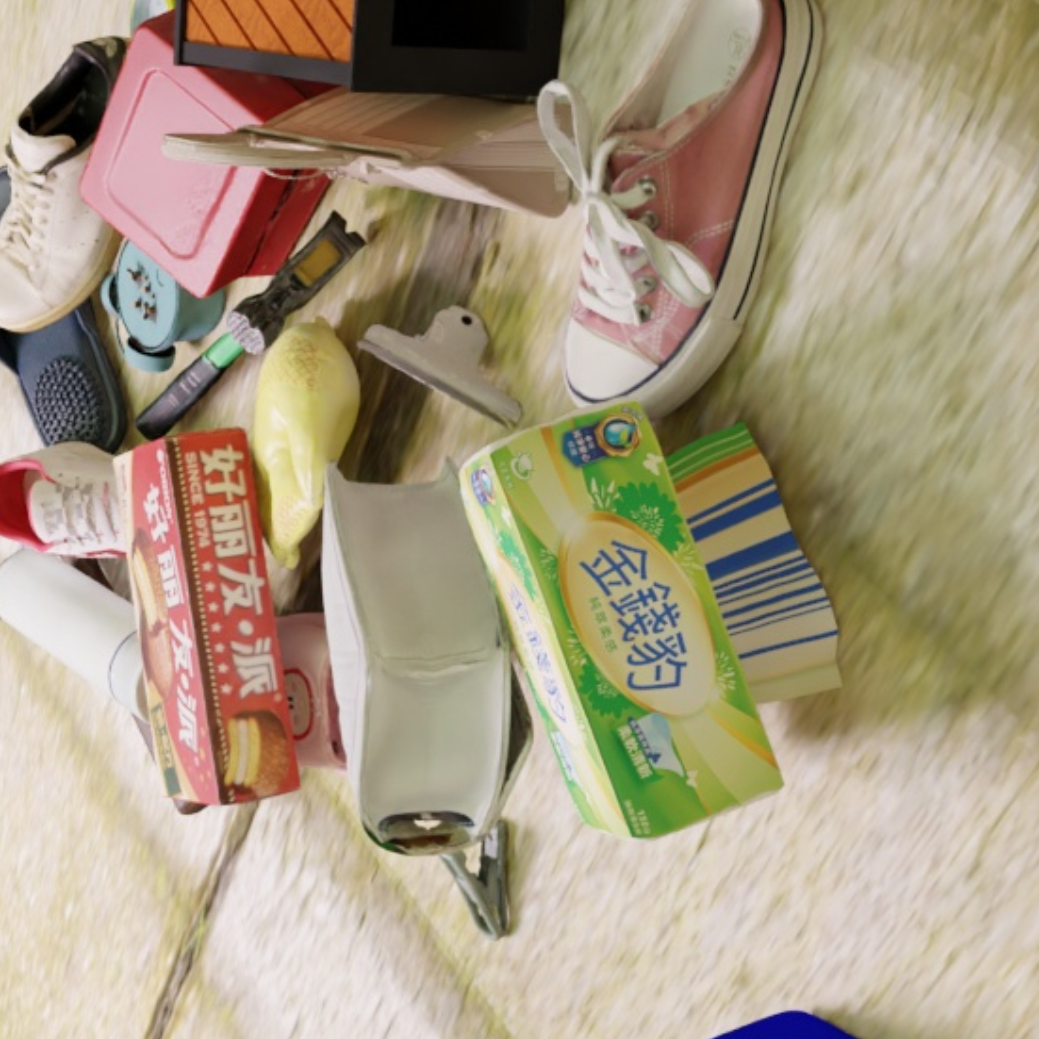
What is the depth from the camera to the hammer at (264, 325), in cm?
115.7
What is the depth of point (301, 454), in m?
1.06
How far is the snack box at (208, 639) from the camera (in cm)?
113.3
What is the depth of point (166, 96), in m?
1.05
